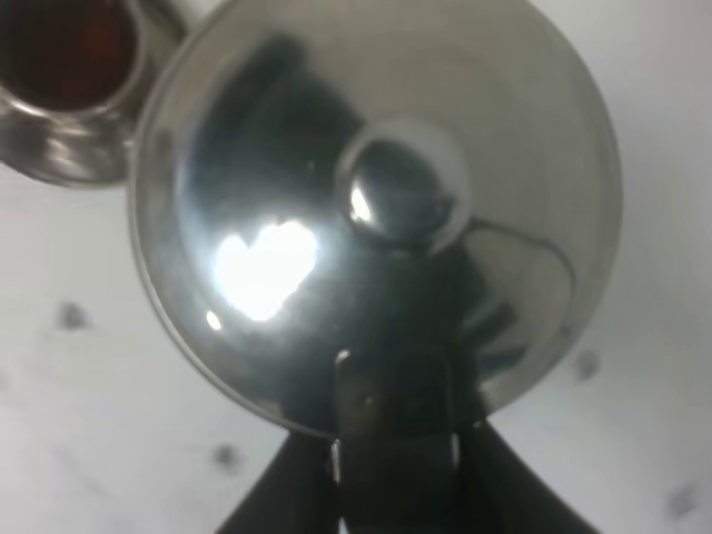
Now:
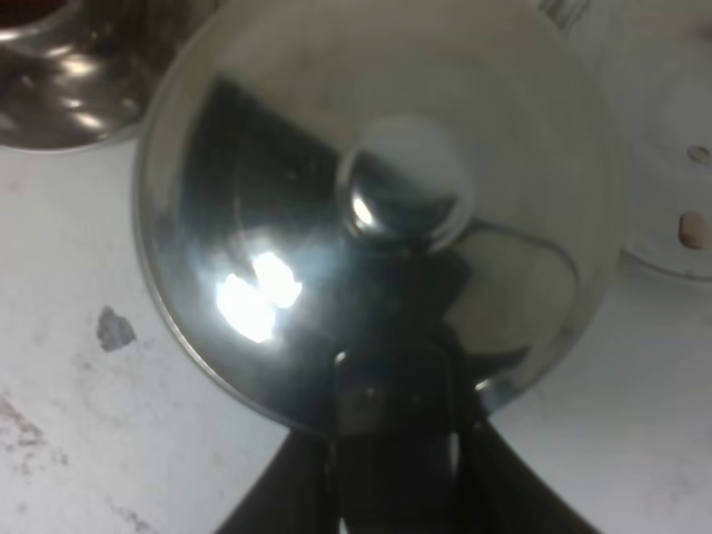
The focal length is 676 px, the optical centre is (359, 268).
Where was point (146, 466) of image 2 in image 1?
[81, 419]
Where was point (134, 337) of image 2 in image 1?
[86, 325]
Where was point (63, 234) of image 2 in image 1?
[45, 244]
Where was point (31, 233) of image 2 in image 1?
[21, 240]
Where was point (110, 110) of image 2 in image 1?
[96, 164]
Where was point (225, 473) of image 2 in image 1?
[139, 430]
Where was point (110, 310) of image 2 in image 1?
[74, 304]
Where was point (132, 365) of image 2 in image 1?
[82, 345]
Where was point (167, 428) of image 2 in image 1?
[101, 393]
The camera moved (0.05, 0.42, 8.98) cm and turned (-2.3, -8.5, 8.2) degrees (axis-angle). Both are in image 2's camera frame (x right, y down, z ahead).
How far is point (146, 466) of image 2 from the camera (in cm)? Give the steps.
Same point in image 1: (81, 419)
Lens distortion: small
Corrected for the turn = (81, 419) rotated by (2.3, 8.5, -8.2) degrees = (215, 414)
Parallax in x = 215 - 146 = 69 px
Pixels from centre = 215 - 359 = -144 px
Depth = (focal length * move right - pixels from centre * move ahead) / parallax = (676 * 0.05 - (-144) * 8.98) / 69 = (33.8 - (-1293.12)) / 69 = 1326.92 / 69 = 19.2 cm
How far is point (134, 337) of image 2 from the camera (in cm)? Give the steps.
Same point in image 1: (86, 325)
Lens distortion: small
Corrected for the turn = (86, 325) rotated by (2.3, 8.5, -8.2) degrees = (206, 325)
Parallax in x = 206 - 134 = 72 px
Pixels from centre = 206 - 359 = -153 px
Depth = (focal length * move right - pixels from centre * move ahead) / parallax = (676 * 0.05 - (-153) * 8.98) / 72 = (33.8 - (-1373.94)) / 72 = 1407.74 / 72 = 19.6 cm
